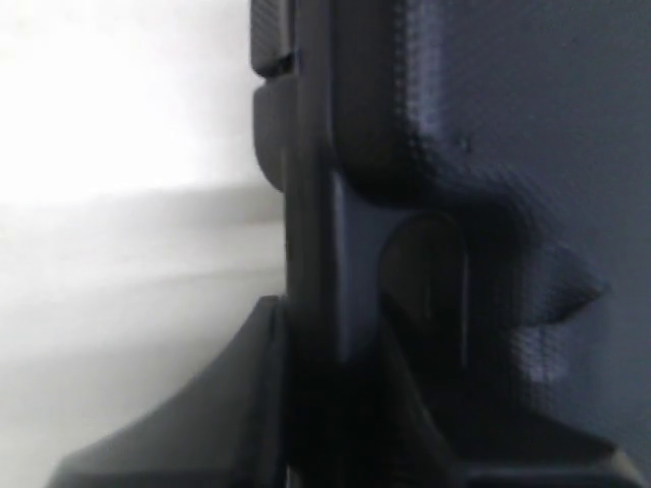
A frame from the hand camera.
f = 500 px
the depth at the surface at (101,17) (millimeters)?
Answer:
199 mm.
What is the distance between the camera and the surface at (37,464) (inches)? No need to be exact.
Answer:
8 in.
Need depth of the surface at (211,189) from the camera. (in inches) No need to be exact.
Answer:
8 in.
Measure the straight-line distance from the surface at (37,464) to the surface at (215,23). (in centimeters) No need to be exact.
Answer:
19 cm.
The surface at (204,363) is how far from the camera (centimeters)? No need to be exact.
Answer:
21 cm.
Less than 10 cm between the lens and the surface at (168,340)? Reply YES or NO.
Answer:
NO.
